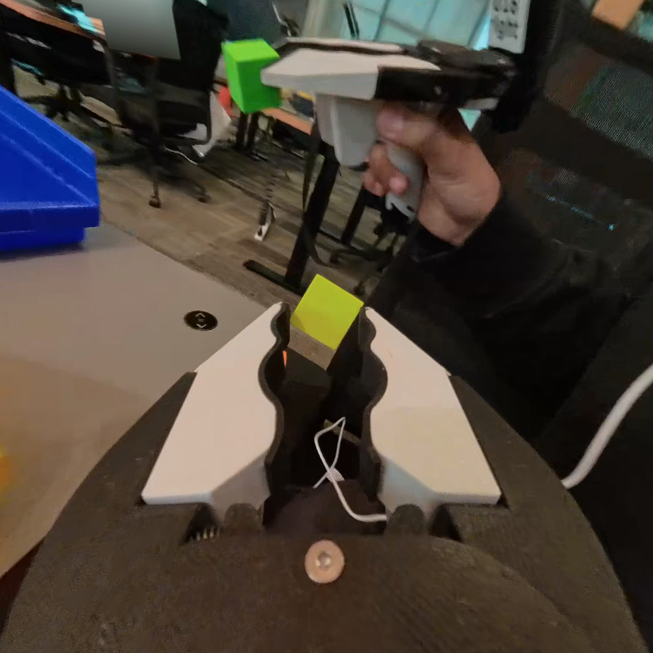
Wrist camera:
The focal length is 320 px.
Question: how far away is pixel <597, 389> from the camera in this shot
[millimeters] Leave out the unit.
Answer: 219

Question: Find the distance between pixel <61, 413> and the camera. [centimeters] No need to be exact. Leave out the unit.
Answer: 23

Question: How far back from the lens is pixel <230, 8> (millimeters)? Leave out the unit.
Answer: 5040

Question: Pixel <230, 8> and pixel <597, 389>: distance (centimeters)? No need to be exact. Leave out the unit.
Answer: 694

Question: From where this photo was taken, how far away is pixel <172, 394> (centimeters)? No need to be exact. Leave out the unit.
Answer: 9

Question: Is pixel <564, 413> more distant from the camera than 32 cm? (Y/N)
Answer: N

